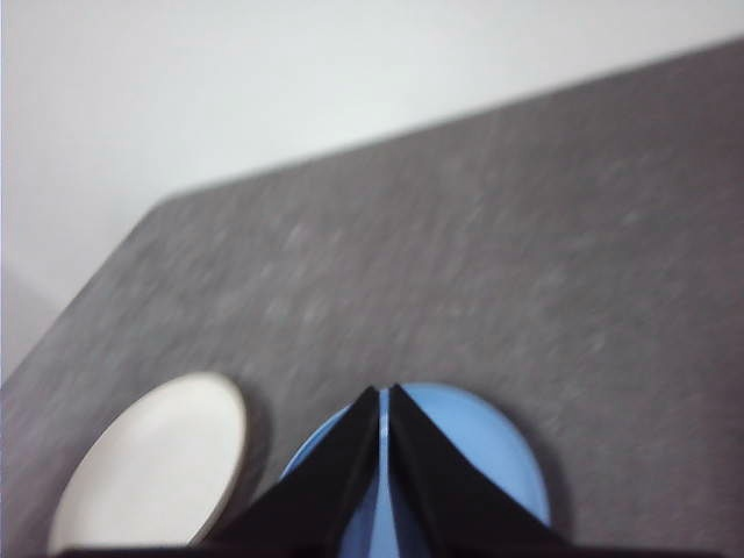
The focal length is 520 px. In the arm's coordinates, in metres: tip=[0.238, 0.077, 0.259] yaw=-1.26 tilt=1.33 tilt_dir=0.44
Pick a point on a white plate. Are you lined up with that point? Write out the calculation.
White plate: pixel (151, 485)
Where the gripper would land if lowered vertically: below the picture
Error right in the picture: about -0.343 m
Error up in the picture: about 0.189 m
Picture right, in the arm's axes = (cos(yaw), sin(yaw)) = (cos(-1.26), sin(-1.26)) = (0.306, -0.952)
Picture up, in the arm's axes = (-sin(yaw), cos(yaw)) = (0.952, 0.306)
Move = error right * picture right + error up * picture up = -0.343 * (0.306, -0.952) + 0.189 * (0.952, 0.306) = (0.075, 0.384) m
Goal = tip + move = (0.238, 0.077) + (0.075, 0.384) = (0.313, 0.461) m
Length of the move = sqrt(0.075^2 + 0.384^2) = 0.391 m
Lined up (within 0.02 m)? 0.391 >= 0.02, so no
